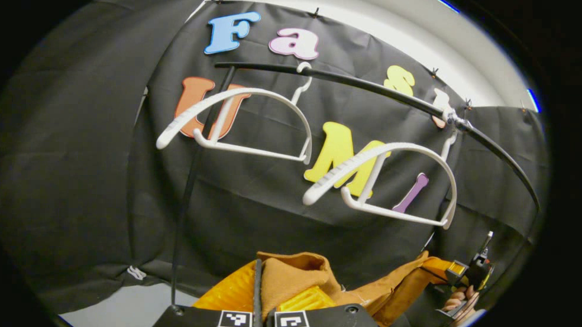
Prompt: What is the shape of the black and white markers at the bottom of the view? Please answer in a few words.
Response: Square

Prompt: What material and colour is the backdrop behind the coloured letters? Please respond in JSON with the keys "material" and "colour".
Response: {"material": "fabric", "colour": "black"}

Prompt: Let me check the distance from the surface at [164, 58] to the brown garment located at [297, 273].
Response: 36.3in

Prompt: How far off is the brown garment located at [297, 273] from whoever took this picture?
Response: 4.0in

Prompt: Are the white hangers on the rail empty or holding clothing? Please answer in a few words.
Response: They are empty

